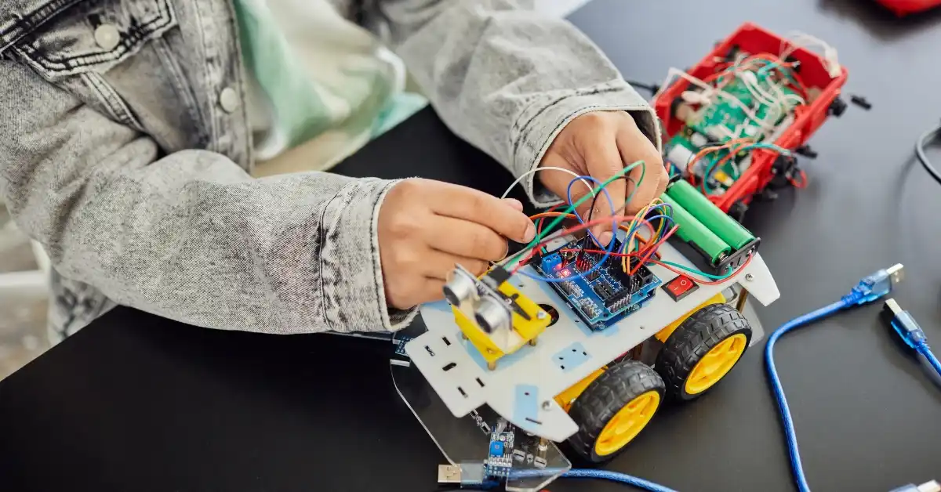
please estimate depth for the white acrylic chassis located at (552, 349)
(A) 547mm
(B) 347mm
-> A
Can you estimate how wide the red plastic box located at (787, 137) actually is?
(A) 56mm
(B) 30mm
(C) 106mm
-> C
Which has the larger depth value, the jacket cuff located at (357, 262) or the red plastic box located at (787, 137)?
(A) the red plastic box
(B) the jacket cuff
-> A
Straight-line distance, the jacket cuff located at (357, 262) to the red plastic box located at (787, 137)?
(A) 198mm
(B) 359mm
-> B
